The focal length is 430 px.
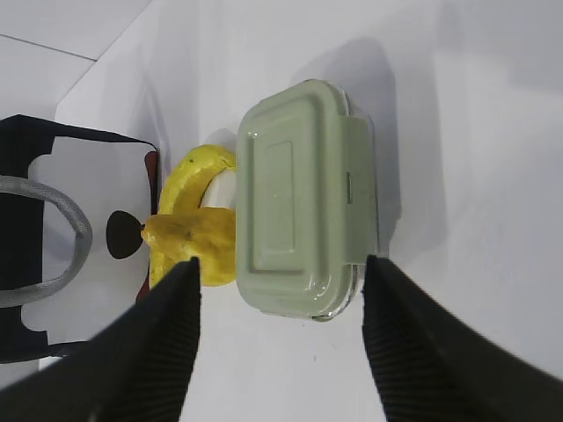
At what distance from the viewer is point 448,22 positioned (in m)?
0.256

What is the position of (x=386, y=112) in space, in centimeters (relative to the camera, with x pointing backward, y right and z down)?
(-28.3, 6.7, -5.4)

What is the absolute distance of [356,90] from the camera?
0.304m

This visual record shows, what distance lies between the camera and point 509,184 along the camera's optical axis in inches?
8.76

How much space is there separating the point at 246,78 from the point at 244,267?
199 mm

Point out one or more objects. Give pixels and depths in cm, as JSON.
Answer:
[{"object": "lunch box", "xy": [300, 192], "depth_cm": 25.1}, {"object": "pear", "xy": [199, 237], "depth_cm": 33.8}]

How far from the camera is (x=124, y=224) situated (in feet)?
1.557

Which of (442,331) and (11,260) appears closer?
(442,331)

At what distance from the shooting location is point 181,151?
488mm

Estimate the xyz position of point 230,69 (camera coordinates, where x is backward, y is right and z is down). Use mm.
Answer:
(-427, -52, -124)

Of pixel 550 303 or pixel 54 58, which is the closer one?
pixel 550 303

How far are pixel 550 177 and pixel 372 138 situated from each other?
10.9 centimetres

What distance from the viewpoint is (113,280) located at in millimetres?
460

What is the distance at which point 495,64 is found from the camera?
23.3 centimetres

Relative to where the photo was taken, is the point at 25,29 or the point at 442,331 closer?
the point at 442,331

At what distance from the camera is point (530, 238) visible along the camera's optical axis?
0.213 metres

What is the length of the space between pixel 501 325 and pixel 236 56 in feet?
1.069

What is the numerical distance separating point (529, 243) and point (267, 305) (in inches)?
5.80
